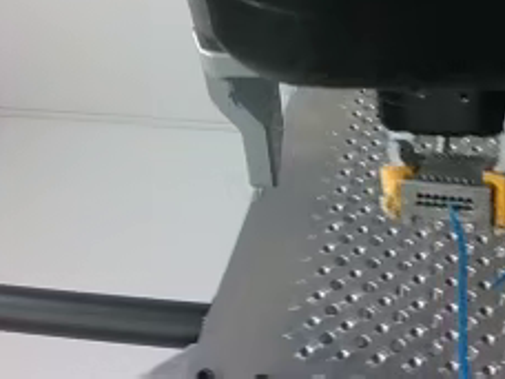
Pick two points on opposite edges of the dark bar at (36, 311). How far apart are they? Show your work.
Physical size ≈ 2.8 cm
Opposite edges: (34, 332), (39, 288)
Size in the image = √((39 - 34)² + (332 - 288)²) = 44 px
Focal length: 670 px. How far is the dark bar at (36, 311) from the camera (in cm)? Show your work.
Depth = focal length · physical size / size in the image = 670 · 2.8 / 44 = 42.6 cm
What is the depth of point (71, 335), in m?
0.440
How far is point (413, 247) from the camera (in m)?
0.443
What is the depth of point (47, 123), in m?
1.789
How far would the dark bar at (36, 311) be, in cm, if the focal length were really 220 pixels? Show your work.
Depth = focal length · physical size / size in the image = 220 · 2.8 / 44 = 14.0 cm
